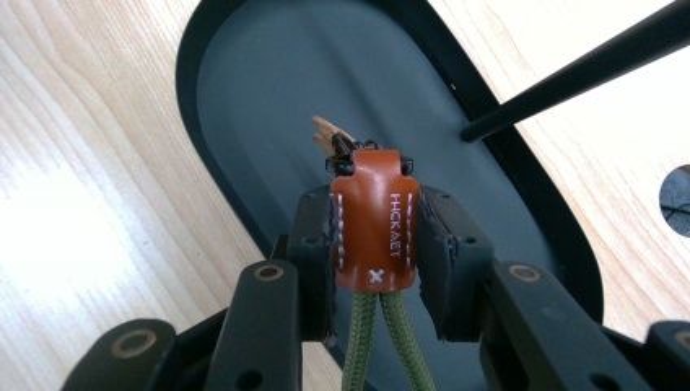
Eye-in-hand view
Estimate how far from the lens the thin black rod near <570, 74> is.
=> 13.0 centimetres.
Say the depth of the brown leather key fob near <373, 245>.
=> 8.2 centimetres.
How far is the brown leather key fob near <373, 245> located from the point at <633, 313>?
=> 23.9 centimetres.
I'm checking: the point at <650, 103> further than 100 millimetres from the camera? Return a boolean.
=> True
